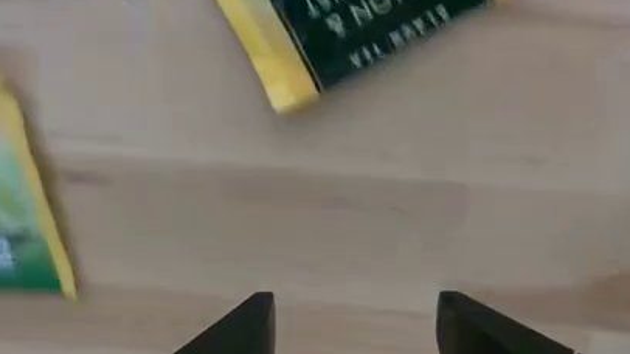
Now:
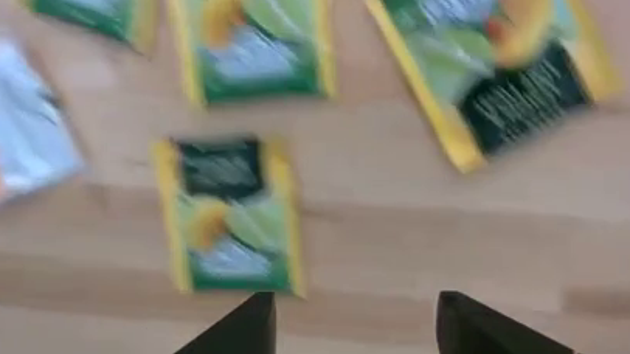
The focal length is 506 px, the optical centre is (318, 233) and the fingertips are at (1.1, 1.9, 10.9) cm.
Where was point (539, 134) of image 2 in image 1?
[406, 51]
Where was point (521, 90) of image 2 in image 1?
out of view
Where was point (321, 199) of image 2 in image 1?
[75, 152]
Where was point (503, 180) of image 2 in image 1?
[352, 126]
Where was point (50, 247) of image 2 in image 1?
out of view
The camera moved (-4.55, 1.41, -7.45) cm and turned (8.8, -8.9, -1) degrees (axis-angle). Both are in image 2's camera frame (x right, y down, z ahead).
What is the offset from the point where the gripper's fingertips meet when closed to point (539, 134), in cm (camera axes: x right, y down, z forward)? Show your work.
Match in image 1: (406, 51)
Lens distortion: small
Corrected for the turn = (406, 51) rotated by (-8.8, 8.9, 1) degrees = (487, 132)
Parallax in x = 487 − 539 = -52 px
Pixels from centre = 487 − 318 = 169 px
Depth = (focal length × move right − pixels from centre × move ahead) / parallax = (506 × (-4.55) − 169 × (-7.45)) / (-52) = (-2302.3 − (-1259.05)) / (-52) = -1043.25 / (-52) = 20.1 cm
Right of the camera = (x − centre x) × depth / focal length = (539 − 318) × 20.1 / 506 = 8.8 cm
Down from the camera = (y − centre y) × depth / focal length = (134 − 233) × 20.1 / 506 = -3.9 cm
Offset = (right, down, depth) − fingertips = (8.8, -3.9, 20.1) − (1.1, 1.9, 10.9) = (7.7, -5.8, 9.2) cm
Between the fingers? no
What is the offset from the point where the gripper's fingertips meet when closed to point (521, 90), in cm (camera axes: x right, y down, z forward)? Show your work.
Match in image 1: out of view, so can't triangulate
Depth by eye ≈ 18.6 cm
Right of the camera = (x − centre x) × depth / focal length = (521 − 318) × 18.6 / 506 = 7.5 cm
Down from the camera = (y − centre y) × depth / focal length = (90 − 233) × 18.6 / 506 = -5.3 cm
Offset = (right, down, depth) − fingertips = (7.5, -5.3, 18.6) − (1.1, 1.9, 10.9) = (6.4, -7.2, 7.7) cm
Between the fingers? no
